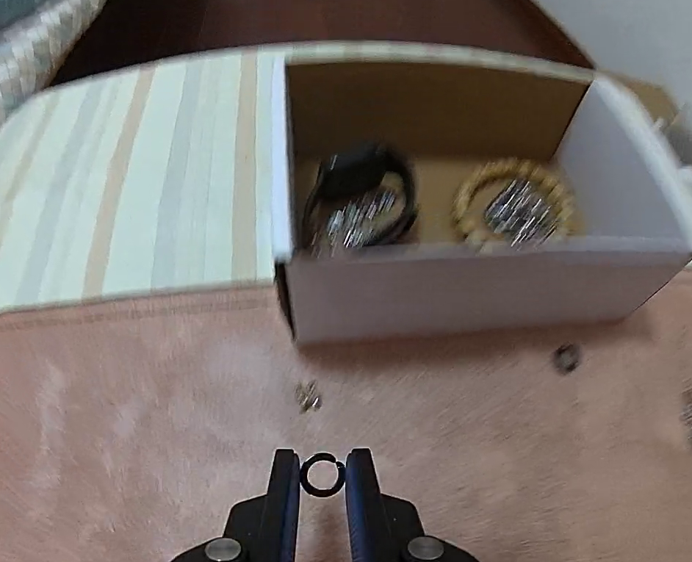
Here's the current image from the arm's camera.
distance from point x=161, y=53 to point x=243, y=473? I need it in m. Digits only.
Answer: 1.289
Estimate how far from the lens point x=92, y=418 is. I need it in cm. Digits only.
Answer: 17.5
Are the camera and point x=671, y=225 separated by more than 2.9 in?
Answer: yep
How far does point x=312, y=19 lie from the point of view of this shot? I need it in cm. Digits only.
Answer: 120.8
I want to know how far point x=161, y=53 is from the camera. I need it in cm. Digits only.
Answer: 110.4
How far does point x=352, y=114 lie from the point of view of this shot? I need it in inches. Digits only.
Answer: 9.1
